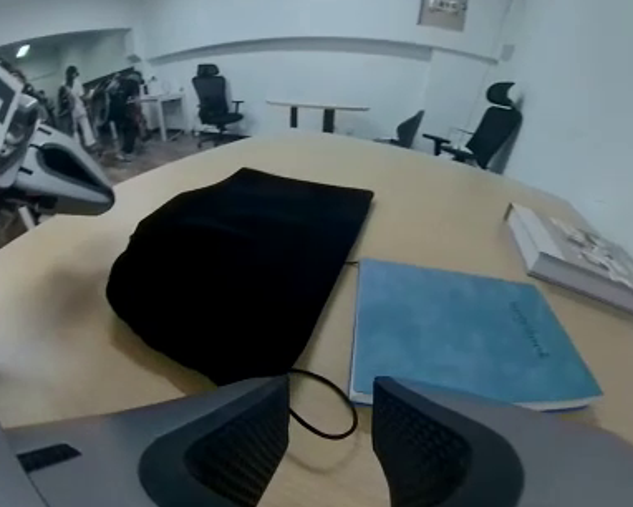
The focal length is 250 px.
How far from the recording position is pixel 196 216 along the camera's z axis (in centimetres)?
29.4

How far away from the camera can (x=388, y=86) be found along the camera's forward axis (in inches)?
97.69

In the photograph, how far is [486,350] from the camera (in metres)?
0.161

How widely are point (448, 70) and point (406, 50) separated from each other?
0.507 metres

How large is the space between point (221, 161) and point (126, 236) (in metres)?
0.299

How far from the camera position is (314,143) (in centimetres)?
69.8

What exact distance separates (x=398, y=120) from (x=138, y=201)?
300.7 cm

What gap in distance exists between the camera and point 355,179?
0.472 metres

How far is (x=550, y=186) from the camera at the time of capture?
0.742 meters

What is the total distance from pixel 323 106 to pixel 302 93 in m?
1.458

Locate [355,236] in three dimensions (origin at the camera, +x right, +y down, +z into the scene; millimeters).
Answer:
(45, -20, 286)

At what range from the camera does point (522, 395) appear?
0.417 ft

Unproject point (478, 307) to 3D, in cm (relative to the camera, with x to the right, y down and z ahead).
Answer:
(14.8, 5.0, 20.0)

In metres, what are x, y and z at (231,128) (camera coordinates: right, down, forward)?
(-1.402, -2.030, 3.721)

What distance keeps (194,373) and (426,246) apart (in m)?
0.284

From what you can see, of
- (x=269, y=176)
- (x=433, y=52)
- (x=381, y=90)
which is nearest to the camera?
(x=269, y=176)

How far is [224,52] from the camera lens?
9.764ft

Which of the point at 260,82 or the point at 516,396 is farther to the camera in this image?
the point at 260,82

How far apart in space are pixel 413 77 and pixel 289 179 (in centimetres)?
286.1

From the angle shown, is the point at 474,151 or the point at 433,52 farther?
the point at 433,52

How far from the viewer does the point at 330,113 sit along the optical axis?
84.69 inches

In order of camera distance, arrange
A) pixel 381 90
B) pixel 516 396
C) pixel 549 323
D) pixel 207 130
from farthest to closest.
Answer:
pixel 207 130 → pixel 381 90 → pixel 549 323 → pixel 516 396

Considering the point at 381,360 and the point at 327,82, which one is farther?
the point at 327,82
